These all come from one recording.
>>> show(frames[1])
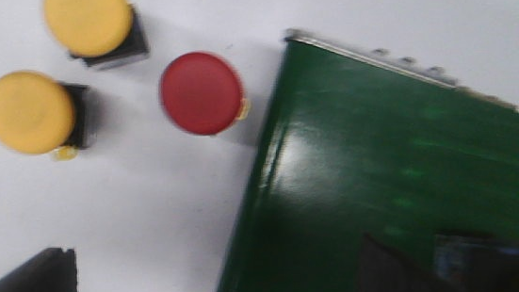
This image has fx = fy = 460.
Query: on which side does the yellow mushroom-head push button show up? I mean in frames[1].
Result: left
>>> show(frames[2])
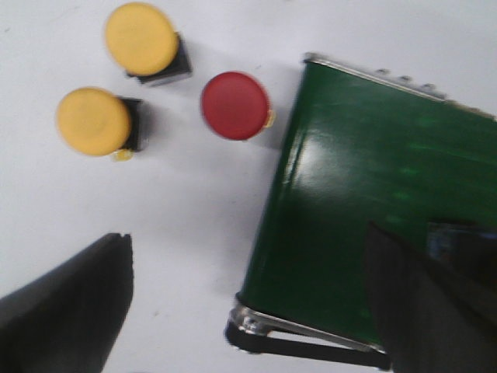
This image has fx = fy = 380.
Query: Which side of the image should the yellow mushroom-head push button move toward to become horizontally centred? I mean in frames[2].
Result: right
